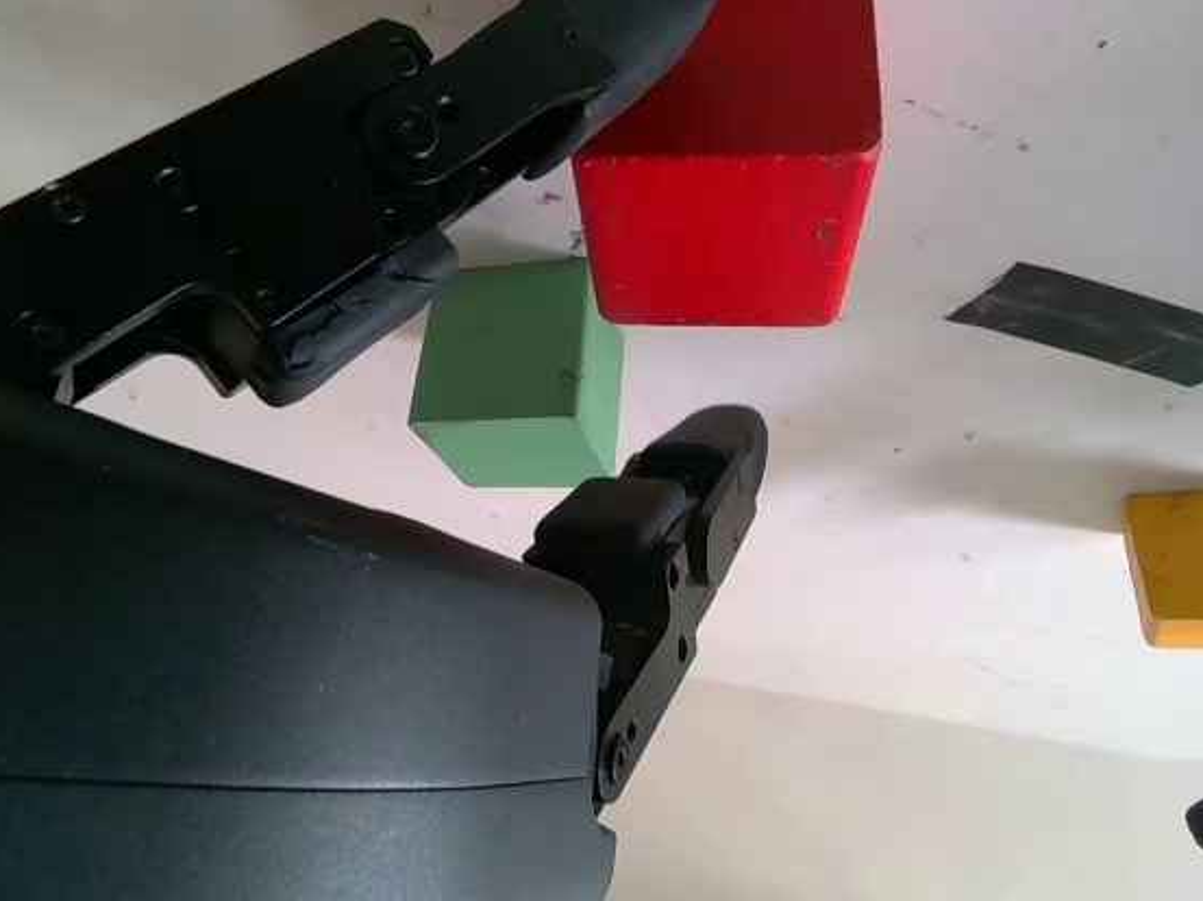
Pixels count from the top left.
**Question:** Suppose a hand passes sideways just in front of the lens, blocking the green block located at x=512, y=366 earlier than the red block located at x=740, y=151. From which side, left or right, did it enter?
**Answer:** left

**Question:** Dragging both straight at the camera, does the green block located at x=512, y=366 reach it before the red block located at x=740, y=151?
**Answer:** no

**Question:** Would a block dropped immediately to the image-left of the red block located at x=740, y=151 crowd the space between the red block located at x=740, y=151 and the green block located at x=512, y=366?
**Answer:** yes

**Question:** If you convert top-origin pixel y to y-up coordinates using y' = height - y, which has the larger y', the green block located at x=512, y=366 or the red block located at x=740, y=151?
**Answer:** the red block

**Question:** Suppose the photo is turned upside down. Does the red block located at x=740, y=151 end up nearer the top than the green block located at x=512, y=366?
**Answer:** no

